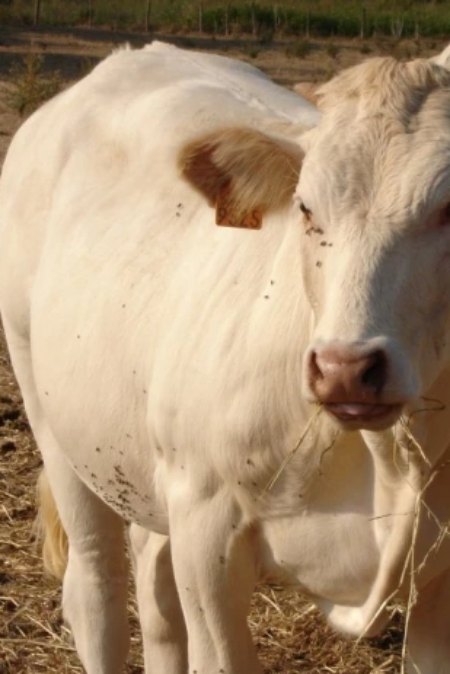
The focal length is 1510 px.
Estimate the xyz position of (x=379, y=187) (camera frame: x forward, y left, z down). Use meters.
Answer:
(2.92, -0.30, -0.29)

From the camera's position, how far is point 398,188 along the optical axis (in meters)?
2.91

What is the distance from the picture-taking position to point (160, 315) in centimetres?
376

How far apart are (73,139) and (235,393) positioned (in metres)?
1.57

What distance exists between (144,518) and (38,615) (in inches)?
60.1

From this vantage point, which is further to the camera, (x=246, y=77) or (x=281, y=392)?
(x=246, y=77)

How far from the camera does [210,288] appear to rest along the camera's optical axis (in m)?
3.57

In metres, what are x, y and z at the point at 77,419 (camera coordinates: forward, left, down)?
(4.10, 0.40, 0.22)

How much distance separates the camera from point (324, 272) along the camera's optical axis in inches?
116

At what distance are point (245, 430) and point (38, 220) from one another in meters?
1.64

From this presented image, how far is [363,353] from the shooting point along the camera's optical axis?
266 cm

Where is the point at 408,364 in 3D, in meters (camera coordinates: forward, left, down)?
(2.74, -0.33, 0.05)

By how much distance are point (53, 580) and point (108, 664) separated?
1327 millimetres

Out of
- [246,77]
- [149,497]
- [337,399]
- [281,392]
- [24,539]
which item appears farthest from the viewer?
[24,539]

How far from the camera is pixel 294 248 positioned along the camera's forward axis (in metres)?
3.33

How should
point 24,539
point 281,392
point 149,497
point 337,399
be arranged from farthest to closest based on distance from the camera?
point 24,539, point 149,497, point 281,392, point 337,399

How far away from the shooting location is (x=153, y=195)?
414 cm

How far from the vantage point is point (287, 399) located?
3225 millimetres

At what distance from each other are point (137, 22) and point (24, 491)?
3313 cm

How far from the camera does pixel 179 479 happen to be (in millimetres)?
3502

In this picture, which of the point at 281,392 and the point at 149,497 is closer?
the point at 281,392

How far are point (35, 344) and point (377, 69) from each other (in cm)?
160

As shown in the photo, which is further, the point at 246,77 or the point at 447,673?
the point at 246,77
